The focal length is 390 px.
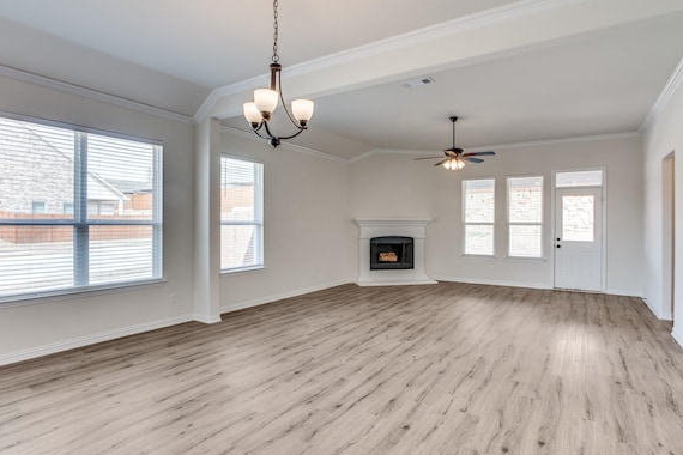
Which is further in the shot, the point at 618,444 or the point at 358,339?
the point at 358,339

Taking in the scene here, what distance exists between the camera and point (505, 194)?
319 inches

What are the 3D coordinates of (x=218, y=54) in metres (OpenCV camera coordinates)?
(-1.22, -1.72, 3.83)

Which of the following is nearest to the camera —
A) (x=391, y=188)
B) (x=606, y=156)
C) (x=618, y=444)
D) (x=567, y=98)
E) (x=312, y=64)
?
(x=618, y=444)

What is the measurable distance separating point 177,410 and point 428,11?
352cm

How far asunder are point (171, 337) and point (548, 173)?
7.16 meters

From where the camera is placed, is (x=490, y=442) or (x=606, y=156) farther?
(x=606, y=156)

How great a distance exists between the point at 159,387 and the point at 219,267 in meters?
2.36

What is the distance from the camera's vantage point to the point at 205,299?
17.2 ft

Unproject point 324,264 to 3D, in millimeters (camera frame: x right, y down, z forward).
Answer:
(-345, 723, 7805)

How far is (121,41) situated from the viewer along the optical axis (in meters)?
3.55

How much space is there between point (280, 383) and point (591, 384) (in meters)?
2.59

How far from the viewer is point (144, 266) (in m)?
4.84

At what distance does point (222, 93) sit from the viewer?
16.0 feet

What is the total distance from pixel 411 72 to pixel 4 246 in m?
4.08

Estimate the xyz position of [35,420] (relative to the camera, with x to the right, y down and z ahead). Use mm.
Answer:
(-2062, 1301, 2665)

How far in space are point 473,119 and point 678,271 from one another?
127 inches

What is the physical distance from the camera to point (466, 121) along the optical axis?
618 centimetres

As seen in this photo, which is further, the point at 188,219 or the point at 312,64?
the point at 188,219

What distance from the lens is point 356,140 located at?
7.70 m

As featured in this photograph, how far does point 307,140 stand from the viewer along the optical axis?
22.7 feet

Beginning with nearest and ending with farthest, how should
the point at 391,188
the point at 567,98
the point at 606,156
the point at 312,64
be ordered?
the point at 312,64, the point at 567,98, the point at 606,156, the point at 391,188

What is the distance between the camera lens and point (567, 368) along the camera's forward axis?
12.1 ft
